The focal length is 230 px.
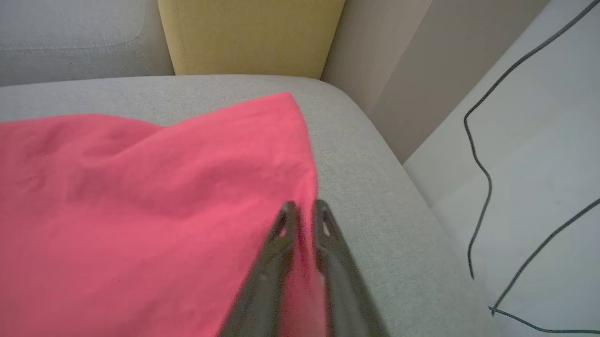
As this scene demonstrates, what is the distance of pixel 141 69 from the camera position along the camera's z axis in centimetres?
40.6
